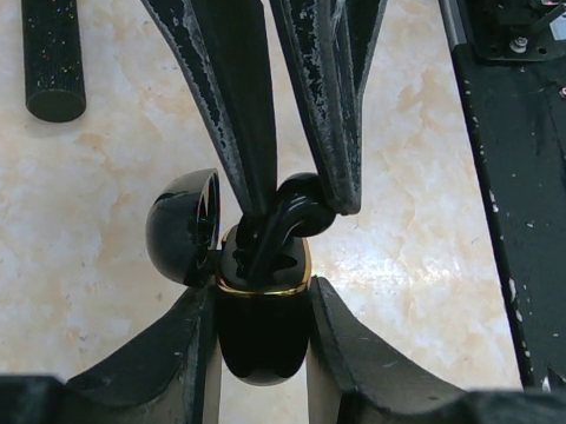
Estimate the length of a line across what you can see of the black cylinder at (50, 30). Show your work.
True span ≈ 3.6 cm
Edges: (24, 33), (78, 28)
Span in the image = sqrt((78 - 24)^2 + (33 - 28)^2) = 54 px
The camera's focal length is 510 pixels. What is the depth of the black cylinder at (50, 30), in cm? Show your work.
Depth = focal length * true span / span in the image = 510 * 3.6 / 54 = 34.0 cm
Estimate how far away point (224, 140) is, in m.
0.106
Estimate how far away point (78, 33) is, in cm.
36.8
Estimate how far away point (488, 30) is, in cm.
41.5
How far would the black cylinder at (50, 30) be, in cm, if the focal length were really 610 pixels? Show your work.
Depth = focal length * true span / span in the image = 610 * 3.6 / 54 = 40.7 cm
